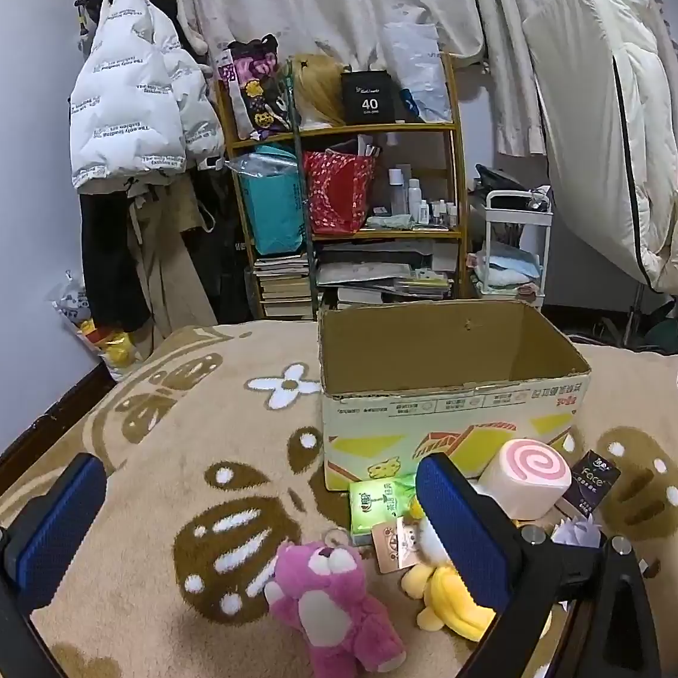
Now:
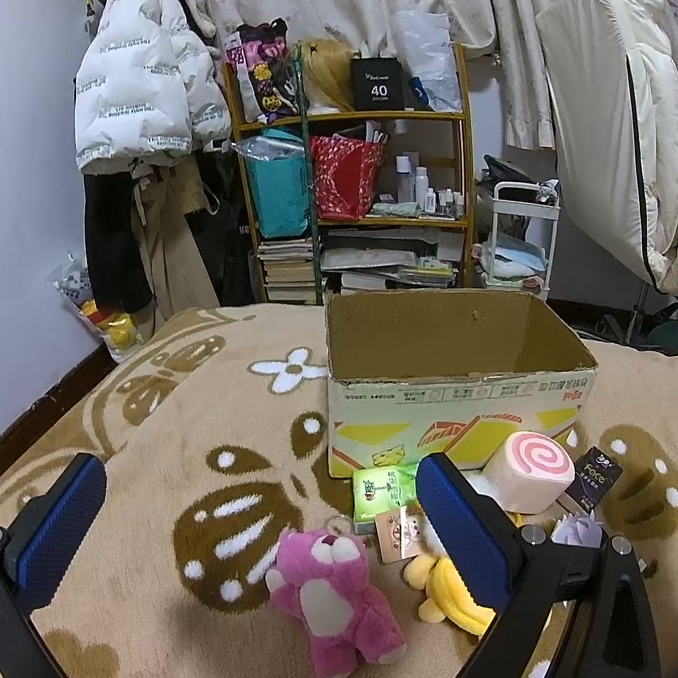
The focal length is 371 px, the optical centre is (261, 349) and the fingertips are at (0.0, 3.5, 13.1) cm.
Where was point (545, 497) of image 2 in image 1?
[542, 503]
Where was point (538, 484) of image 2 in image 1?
[535, 490]
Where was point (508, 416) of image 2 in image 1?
[502, 424]
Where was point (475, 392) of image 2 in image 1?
[467, 401]
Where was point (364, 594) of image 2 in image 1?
[362, 604]
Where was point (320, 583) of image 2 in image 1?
[318, 594]
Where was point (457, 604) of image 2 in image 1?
[455, 611]
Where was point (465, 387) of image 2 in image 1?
[457, 397]
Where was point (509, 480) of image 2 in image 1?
[506, 487]
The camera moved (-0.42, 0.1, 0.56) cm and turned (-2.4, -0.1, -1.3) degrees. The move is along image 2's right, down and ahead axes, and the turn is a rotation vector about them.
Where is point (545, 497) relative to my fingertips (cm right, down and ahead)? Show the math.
In image 1: (542, 503)
Lens distortion: too large to triangulate
Depth by eye ≈ 22.0 cm
Right of the camera ≈ 23.5 cm
Down from the camera ≈ 12.2 cm
Offset = (right, down, depth) − fingertips = (23.5, 12.2, 22.0) − (0.0, 3.5, 13.1) = (23.5, 8.7, 8.9) cm
Between the fingers? no
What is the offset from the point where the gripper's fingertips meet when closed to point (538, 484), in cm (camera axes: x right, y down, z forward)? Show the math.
In image 1: (535, 490)
Lens distortion: too large to triangulate
Depth by eye ≈ 21.4 cm
Right of the camera ≈ 21.7 cm
Down from the camera ≈ 10.6 cm
Offset = (right, down, depth) − fingertips = (21.7, 10.6, 21.4) − (0.0, 3.5, 13.1) = (21.7, 7.1, 8.3) cm
Between the fingers? no
